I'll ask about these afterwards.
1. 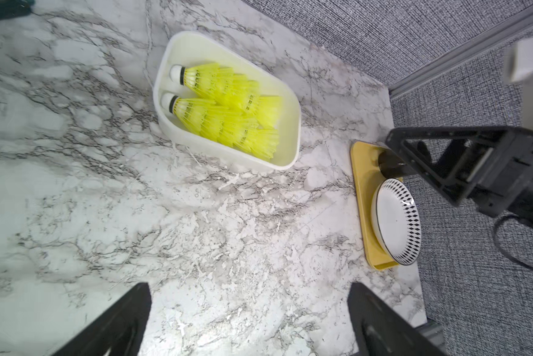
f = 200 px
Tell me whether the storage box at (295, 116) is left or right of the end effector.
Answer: right
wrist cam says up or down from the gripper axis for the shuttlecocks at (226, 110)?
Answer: up
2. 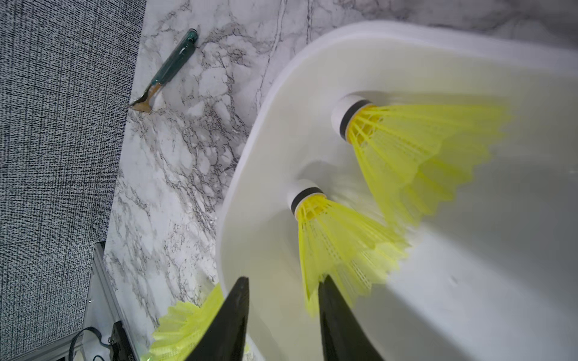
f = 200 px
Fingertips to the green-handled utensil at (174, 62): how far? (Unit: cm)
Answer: 31.4
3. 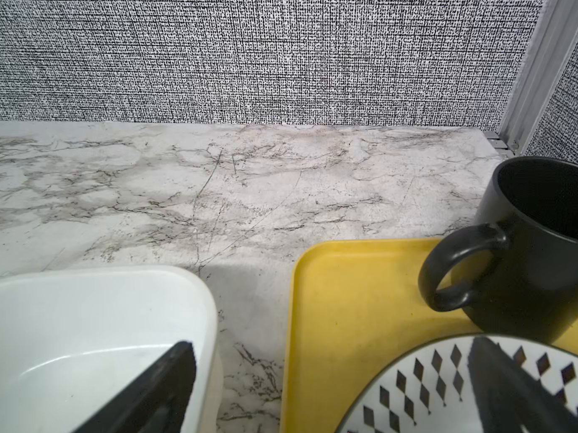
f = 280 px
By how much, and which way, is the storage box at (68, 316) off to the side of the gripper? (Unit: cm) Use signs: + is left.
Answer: +17.4
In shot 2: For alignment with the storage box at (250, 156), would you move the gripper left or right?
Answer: left
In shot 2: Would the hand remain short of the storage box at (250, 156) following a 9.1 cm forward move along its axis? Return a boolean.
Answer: False
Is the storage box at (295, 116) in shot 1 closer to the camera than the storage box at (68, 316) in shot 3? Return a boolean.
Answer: False
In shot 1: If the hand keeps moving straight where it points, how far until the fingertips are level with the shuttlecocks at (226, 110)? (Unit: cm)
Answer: 28.1
